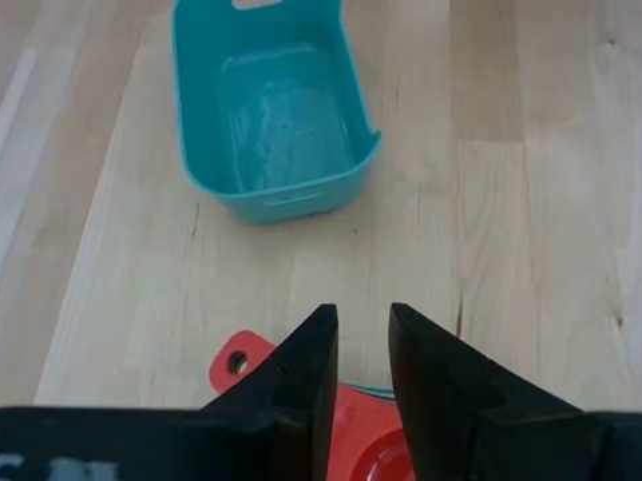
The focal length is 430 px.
Measured at the fingertips, my distance to the teal basket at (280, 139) is 21 centimeters.
